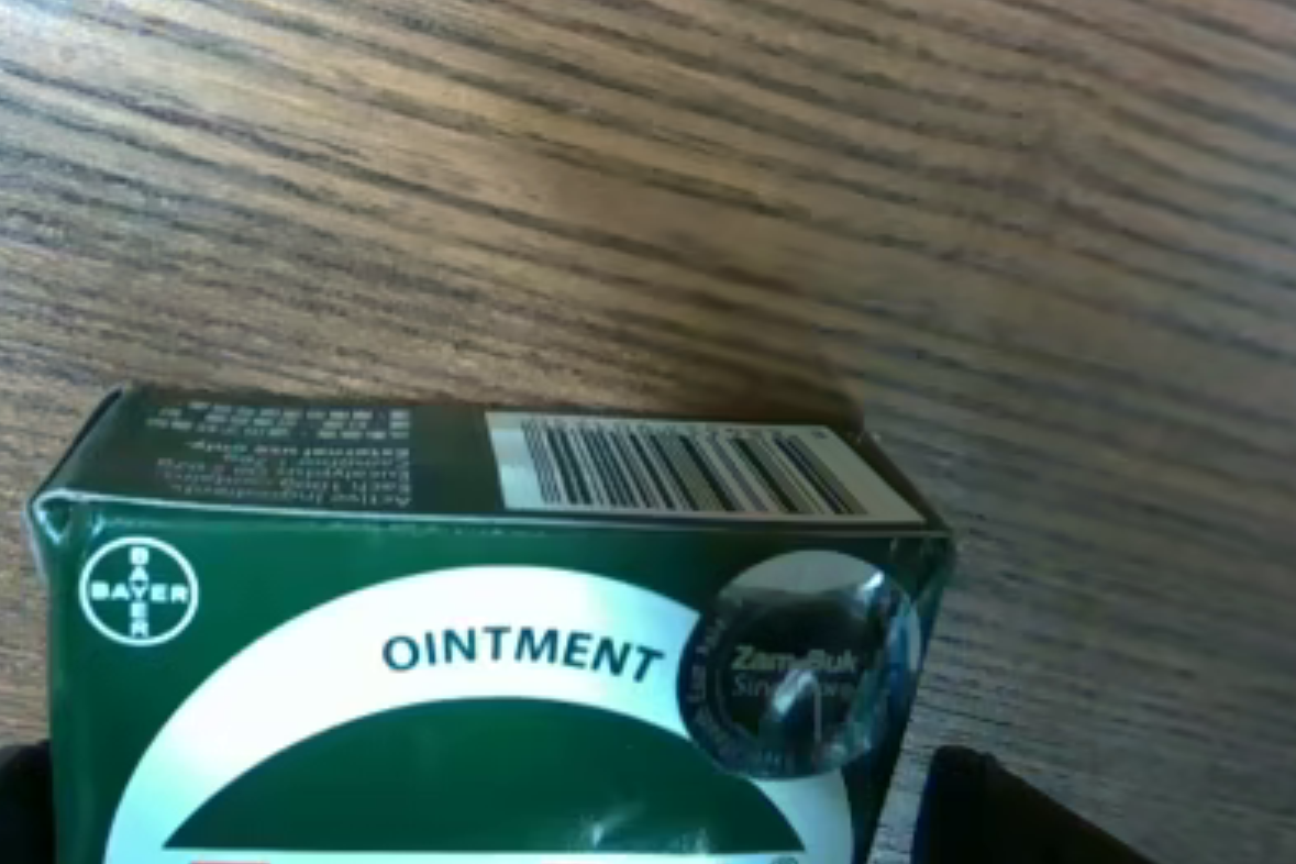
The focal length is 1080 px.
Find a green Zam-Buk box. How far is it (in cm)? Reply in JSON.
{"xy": [483, 654], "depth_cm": 7.0}
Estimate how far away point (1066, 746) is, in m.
0.110
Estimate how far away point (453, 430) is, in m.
0.085
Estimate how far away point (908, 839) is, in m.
0.114
